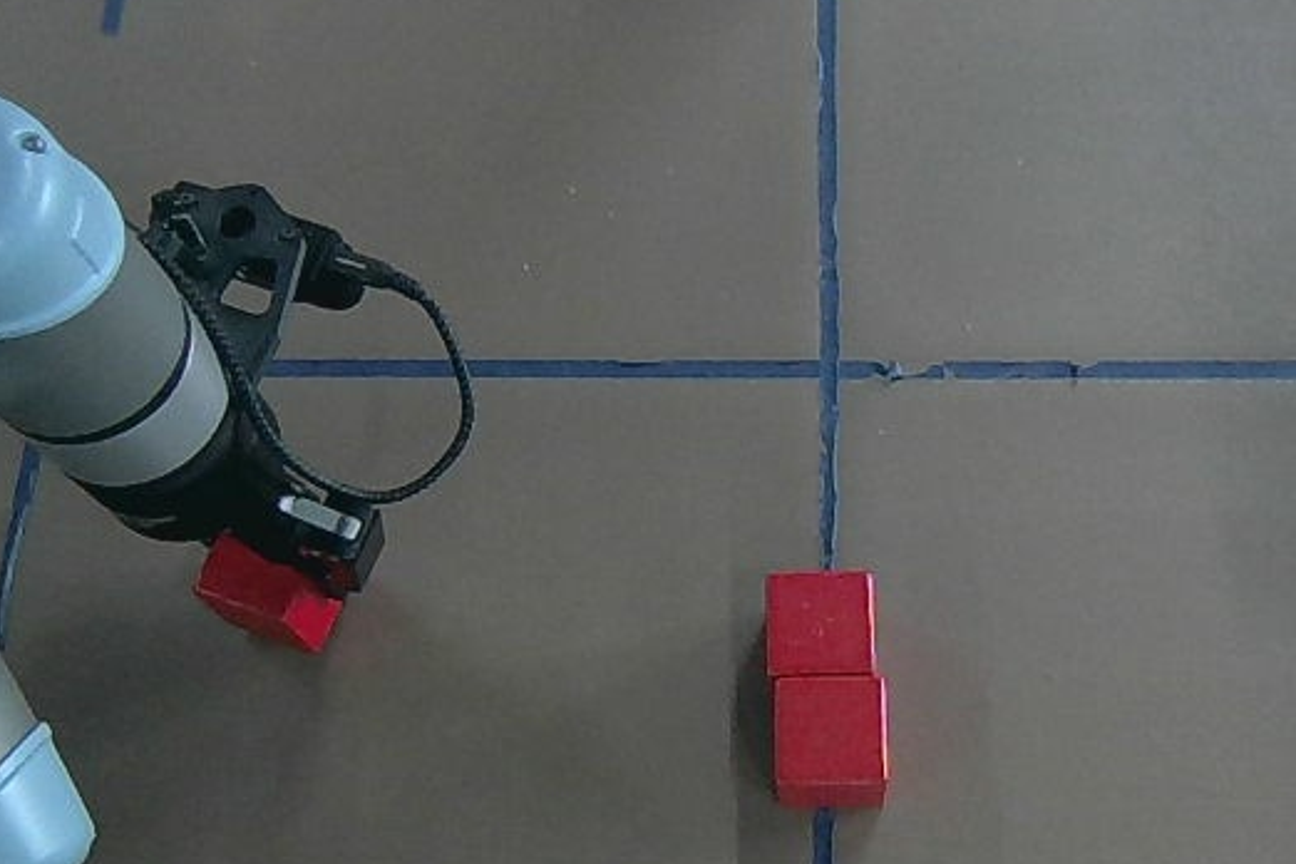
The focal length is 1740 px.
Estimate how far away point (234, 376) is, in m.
0.652
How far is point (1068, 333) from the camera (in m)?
0.904
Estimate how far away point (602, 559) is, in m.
0.858
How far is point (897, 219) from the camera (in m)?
0.932
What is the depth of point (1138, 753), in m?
0.827
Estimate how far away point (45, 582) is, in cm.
85.3
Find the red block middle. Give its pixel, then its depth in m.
(818, 619), 0.794 m
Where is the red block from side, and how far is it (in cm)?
(830, 731), 77.9 cm
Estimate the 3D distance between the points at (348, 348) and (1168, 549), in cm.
43.3
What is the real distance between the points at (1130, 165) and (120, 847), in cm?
61.7
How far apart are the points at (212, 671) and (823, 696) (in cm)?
29.9
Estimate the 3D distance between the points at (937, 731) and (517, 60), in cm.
45.0
